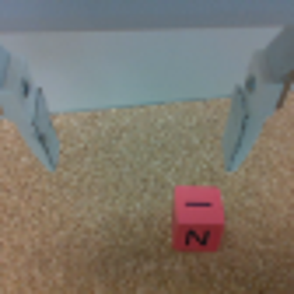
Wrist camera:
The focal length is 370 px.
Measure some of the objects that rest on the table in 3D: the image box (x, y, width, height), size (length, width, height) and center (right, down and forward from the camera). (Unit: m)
1. red letter cube: [172, 186, 52, 66]; [0.039, 0.036, 0.036]; [0.037, 0.055, 0.282] m

